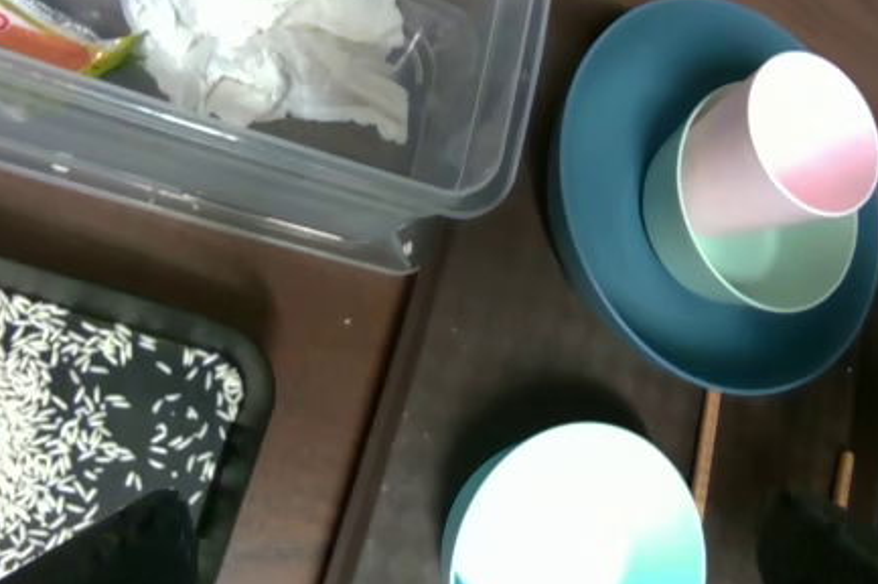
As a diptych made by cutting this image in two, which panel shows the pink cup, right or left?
Right
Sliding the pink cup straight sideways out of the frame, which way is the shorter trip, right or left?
Right
